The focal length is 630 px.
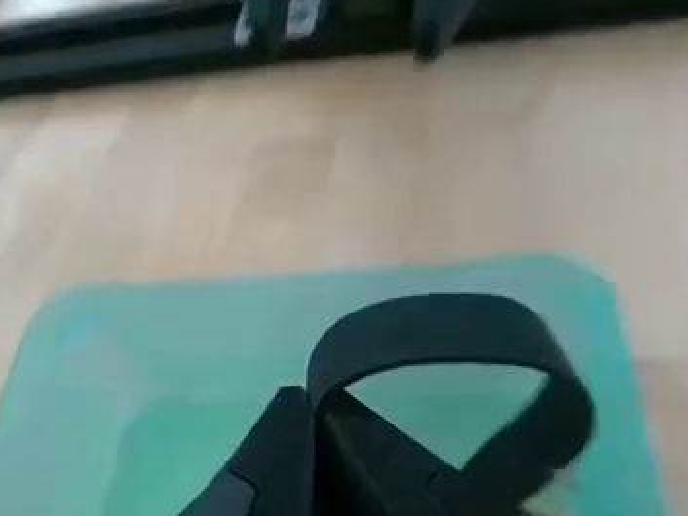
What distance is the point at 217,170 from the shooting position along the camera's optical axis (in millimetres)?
338

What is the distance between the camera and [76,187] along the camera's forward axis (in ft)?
1.144

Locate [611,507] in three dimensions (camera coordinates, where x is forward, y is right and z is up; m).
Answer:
(0.205, 0.082, -0.078)

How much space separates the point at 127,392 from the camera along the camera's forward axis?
24.3cm

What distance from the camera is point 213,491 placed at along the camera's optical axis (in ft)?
0.216

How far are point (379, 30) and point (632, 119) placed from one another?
14.2cm

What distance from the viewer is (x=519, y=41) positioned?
36.7 cm

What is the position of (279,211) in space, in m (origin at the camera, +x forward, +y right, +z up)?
(0.311, -0.033, 0.023)

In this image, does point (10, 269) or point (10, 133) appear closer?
point (10, 269)

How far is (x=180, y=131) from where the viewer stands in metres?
0.365

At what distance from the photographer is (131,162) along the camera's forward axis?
35.5cm

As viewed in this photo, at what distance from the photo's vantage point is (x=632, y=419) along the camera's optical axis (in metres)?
0.222

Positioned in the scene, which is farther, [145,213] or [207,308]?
[145,213]

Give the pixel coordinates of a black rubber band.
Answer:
(453,353)

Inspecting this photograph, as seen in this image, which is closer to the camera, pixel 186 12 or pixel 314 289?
pixel 314 289

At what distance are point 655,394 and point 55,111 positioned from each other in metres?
0.370

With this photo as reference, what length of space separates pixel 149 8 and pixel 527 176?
0.289 meters

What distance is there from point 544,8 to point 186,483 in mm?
303
